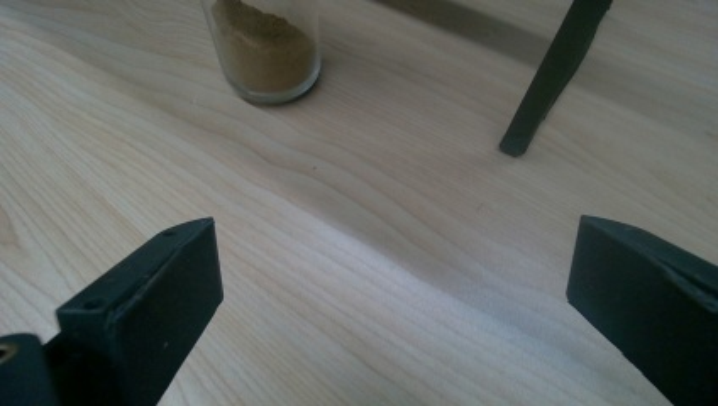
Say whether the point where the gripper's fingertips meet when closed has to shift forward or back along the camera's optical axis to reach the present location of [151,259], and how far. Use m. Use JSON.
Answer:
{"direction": "back", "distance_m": 0.045}

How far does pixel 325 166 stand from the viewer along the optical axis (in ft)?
0.613

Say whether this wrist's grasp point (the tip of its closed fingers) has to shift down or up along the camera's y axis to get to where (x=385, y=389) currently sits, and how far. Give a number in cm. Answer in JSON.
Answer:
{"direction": "down", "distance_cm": 6.2}

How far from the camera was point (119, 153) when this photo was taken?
0.185 metres

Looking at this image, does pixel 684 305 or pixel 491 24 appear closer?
pixel 684 305

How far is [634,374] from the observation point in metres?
0.142

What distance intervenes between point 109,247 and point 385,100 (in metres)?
0.158

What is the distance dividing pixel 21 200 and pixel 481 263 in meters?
0.212

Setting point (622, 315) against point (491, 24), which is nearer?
point (622, 315)

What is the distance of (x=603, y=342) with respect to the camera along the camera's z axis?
148 mm

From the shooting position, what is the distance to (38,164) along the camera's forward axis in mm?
179

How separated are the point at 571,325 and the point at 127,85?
25.9cm

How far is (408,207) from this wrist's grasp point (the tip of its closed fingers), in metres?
0.066

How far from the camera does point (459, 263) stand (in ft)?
0.534

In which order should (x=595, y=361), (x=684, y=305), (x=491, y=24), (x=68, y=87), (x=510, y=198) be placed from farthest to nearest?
(x=491, y=24)
(x=68, y=87)
(x=510, y=198)
(x=595, y=361)
(x=684, y=305)

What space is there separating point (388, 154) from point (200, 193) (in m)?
0.095

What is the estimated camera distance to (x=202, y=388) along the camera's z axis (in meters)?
0.131

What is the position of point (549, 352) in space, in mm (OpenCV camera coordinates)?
(76, 59, 145)

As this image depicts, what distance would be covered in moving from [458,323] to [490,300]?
1.8 centimetres

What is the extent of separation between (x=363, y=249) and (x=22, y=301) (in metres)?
0.137

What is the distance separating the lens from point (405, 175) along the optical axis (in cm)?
18.7

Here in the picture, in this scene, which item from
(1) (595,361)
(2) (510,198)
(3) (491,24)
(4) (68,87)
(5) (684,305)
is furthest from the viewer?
(3) (491,24)

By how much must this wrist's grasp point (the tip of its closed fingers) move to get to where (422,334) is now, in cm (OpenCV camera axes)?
(1.7, 4.6, 3.3)

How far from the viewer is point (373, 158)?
19.2cm

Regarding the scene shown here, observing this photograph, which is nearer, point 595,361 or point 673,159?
point 595,361

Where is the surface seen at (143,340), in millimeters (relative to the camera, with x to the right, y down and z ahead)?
(-36, 23, 60)

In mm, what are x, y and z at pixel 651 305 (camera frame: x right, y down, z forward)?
(54, 19, 67)
